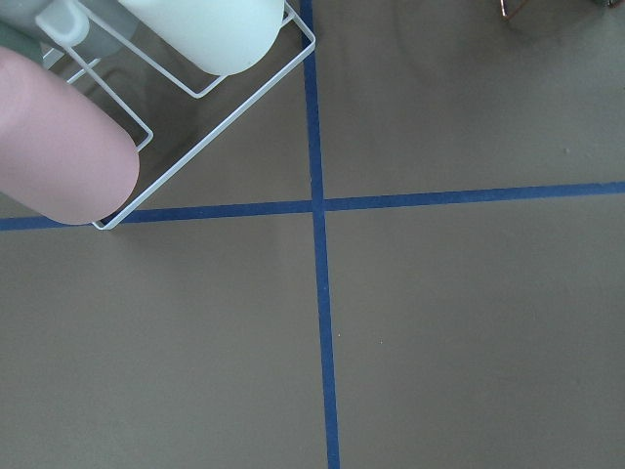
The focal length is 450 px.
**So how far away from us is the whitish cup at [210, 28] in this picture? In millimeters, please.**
Its depth is about 238 mm.

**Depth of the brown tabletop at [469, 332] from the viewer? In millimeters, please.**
374 mm from the camera.

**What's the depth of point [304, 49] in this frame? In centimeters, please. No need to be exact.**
I'd say 36 cm.

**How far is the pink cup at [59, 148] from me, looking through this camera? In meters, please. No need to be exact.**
The depth is 0.24 m.

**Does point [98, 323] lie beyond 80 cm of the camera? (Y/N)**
N

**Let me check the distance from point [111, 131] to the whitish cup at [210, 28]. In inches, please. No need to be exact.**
Around 4 in, point to point.

